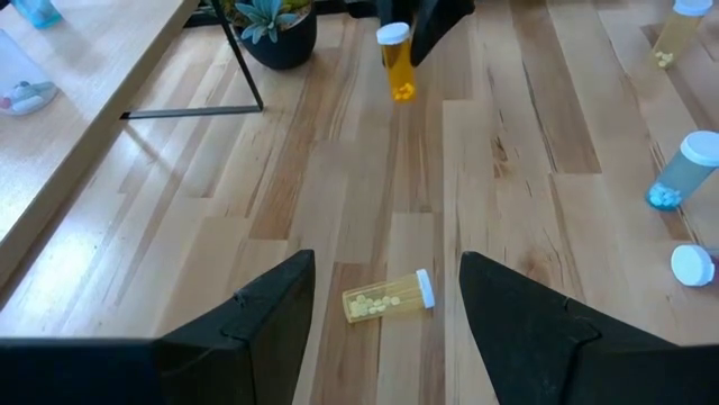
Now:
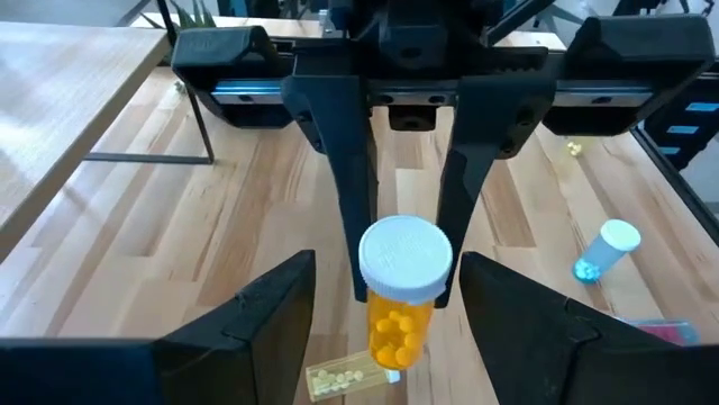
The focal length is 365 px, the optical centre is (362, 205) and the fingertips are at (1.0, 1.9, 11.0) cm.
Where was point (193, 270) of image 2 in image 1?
[246, 207]
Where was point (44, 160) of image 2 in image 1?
[97, 102]
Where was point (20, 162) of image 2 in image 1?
[80, 106]
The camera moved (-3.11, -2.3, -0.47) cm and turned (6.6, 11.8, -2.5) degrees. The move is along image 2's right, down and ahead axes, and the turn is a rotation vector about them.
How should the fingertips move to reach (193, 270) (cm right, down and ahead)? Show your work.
Same point in image 1: (246, 207)
Lens distortion: small
With the camera's turn undone = (246, 207) rotated by (-6.6, -11.8, 2.5) degrees = (154, 244)
Disparity in x = 154 − 193 = -39 px
Pixels from centre = 154 − 362 = -208 px
Depth = (focal length × move right − pixels from centre × move ahead) / disparity = (365 × (-3.11) − (-208) × (-0.47)) / (-39) = (-1135.15 − 97.76) / (-39) = -1232.91 / (-39) = 31.6 cm
Right of the camera = (x − centre x) × depth / focal length = (193 − 362) × 31.6 / 365 = -14.6 cm
Down from the camera = (y − centre y) × depth / focal length = (270 − 205) × 31.6 / 365 = 5.6 cm
From the fingertips = (right, down, depth) − fingertips = (-14.6, 5.6, 31.6) − (1.0, 1.9, 11.0) = (-15.6, 3.7, 20.6) cm
Would the fingertips close on that exact spot? no
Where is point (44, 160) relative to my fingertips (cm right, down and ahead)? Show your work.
Same point in image 1: (97, 102)
Lens distortion: small
With the camera's turn undone = (97, 102) rotated by (-6.6, -11.8, 2.5) degrees = (-23, 116)
Disparity in x = -23 − 44 = -67 px
Pixels from centre = -23 − 362 = -385 px
Depth = (focal length × move right − pixels from centre × move ahead) / disparity = (365 × (-3.11) − (-385) × (-0.47)) / (-67) = (-1135.15 − 180.95) / (-67) = -1316.1 / (-67) = 19.6 cm
Right of the camera ≈ -17.3 cm
Down from the camera ≈ -2.5 cm
From the fingertips = (right, down, depth) − fingertips = (-17.3, -2.5, 19.6) − (1.0, 1.9, 11.0) = (-18.3, -4.4, 8.6) cm
Would the fingertips close on that exact spot? no
